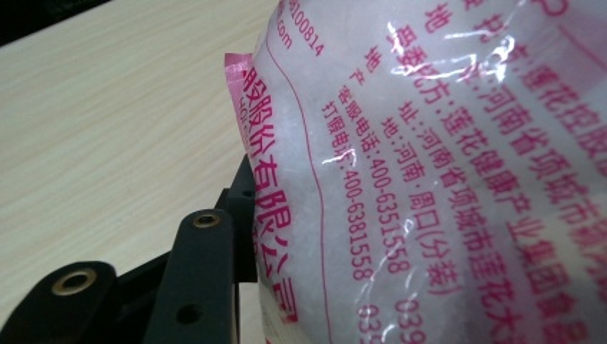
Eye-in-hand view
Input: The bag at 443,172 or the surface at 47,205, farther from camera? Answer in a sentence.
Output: Between the bag at 443,172 and the surface at 47,205, the one lying at greater depth is the surface at 47,205.
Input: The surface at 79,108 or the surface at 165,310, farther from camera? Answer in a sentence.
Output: Between the surface at 79,108 and the surface at 165,310, the one lying at greater depth is the surface at 79,108.
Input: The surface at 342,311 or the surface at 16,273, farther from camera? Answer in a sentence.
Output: Between the surface at 342,311 and the surface at 16,273, the one lying at greater depth is the surface at 16,273.
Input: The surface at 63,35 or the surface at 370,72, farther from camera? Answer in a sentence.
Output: Between the surface at 63,35 and the surface at 370,72, the one lying at greater depth is the surface at 63,35.
